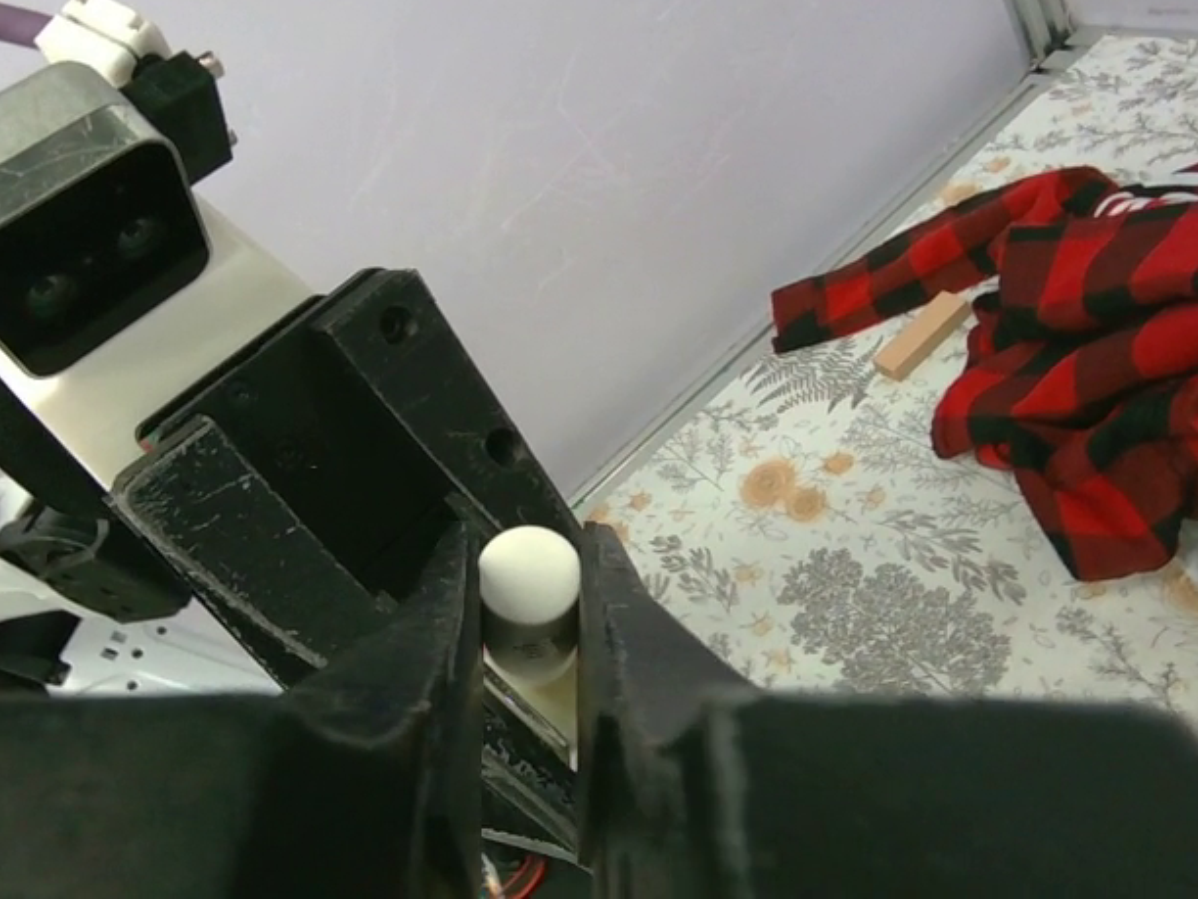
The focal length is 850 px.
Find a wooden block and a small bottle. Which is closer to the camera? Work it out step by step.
Wooden block: pixel (946, 310), depth ~ 62.4 cm
Small bottle: pixel (531, 561), depth ~ 12.4 cm
Depths: 12.4 < 62.4
Closer: small bottle
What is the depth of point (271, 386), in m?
0.17
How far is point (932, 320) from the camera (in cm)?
62.8
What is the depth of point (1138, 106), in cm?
64.6
